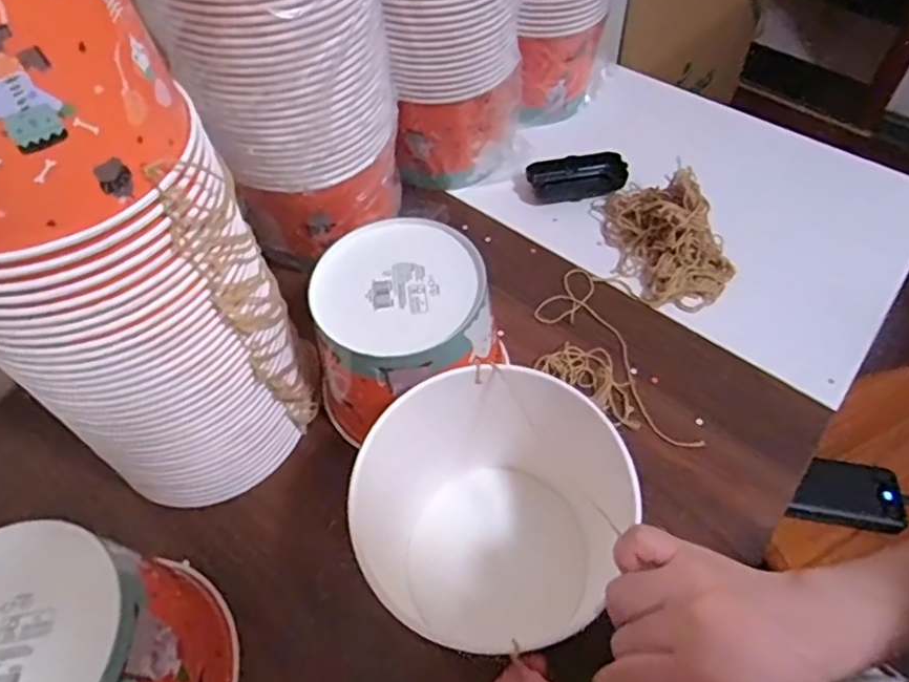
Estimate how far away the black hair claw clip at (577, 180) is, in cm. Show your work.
Opposite edges: (527, 183), (628, 170)
Physical size ≈ 11.5 cm
Apparent size = √((628 - 527)² + (183 - 170)²) = 102 px
Focal length ≈ 630 px
Distance from the camera = focal length × physical size / apparent size = 630 × 11.5 / 102 = 71.0 cm
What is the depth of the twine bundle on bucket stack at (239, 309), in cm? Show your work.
Opposite edges: (180, 173), (303, 431)
Physical size ≈ 19.4 cm
Apparent size = √((303 - 180)² + (431 - 173)²) = 286 px
Distance from the camera = focal length × physical size / apparent size = 630 × 19.4 / 286 = 42.7 cm
